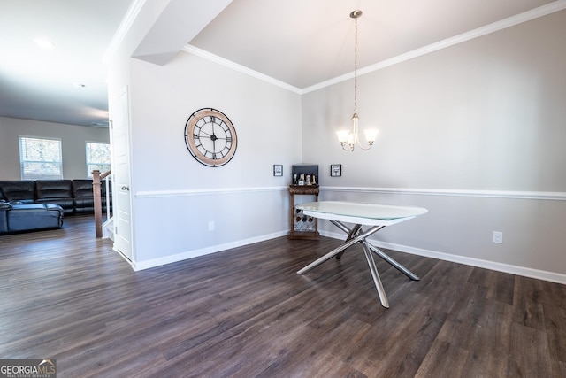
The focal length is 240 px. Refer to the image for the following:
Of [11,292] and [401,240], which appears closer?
[11,292]

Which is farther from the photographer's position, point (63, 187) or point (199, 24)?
point (63, 187)

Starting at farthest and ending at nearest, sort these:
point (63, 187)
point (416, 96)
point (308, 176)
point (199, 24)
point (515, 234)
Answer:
1. point (63, 187)
2. point (308, 176)
3. point (416, 96)
4. point (515, 234)
5. point (199, 24)

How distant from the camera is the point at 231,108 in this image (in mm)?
3314

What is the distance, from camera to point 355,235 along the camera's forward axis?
2.64 metres

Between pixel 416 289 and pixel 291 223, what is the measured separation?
2071 mm

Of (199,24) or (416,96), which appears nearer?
(199,24)

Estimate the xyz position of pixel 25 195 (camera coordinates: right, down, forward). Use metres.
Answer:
(-6.30, 0.15, 5.82)

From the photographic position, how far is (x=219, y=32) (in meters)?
2.56

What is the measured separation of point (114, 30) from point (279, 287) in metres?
3.16

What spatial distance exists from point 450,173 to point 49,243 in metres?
5.67

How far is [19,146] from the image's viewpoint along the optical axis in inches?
249

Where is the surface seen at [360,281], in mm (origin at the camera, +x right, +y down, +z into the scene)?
(744, 893, 2291)

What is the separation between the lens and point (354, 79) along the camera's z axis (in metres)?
3.58

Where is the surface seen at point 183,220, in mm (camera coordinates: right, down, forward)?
(-1221, 391, 2926)

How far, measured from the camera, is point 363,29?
2.53 meters

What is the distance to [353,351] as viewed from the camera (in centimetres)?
139

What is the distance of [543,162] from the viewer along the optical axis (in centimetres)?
230

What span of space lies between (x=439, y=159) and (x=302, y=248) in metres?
2.06

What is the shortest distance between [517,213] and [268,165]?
3.06 meters

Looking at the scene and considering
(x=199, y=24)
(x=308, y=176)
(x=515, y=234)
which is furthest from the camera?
(x=308, y=176)

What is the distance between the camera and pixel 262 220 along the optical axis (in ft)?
12.4

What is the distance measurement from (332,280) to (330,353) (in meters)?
0.98
